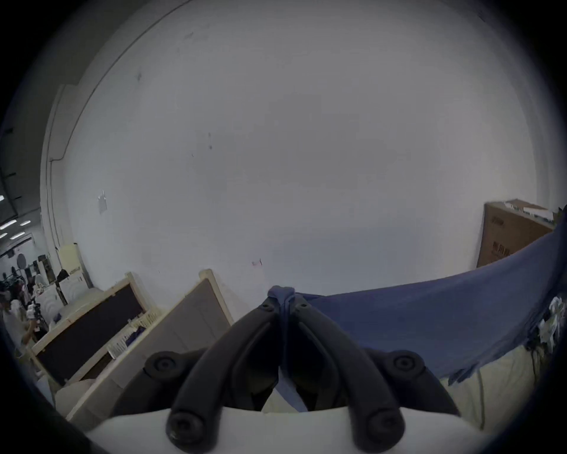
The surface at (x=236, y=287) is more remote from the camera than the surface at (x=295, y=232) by 13 cm.
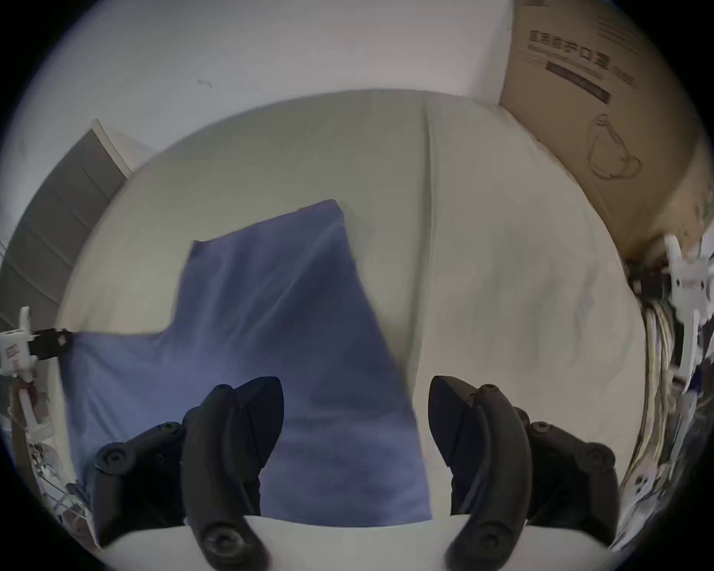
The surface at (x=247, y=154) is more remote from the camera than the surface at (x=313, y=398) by 16 cm.
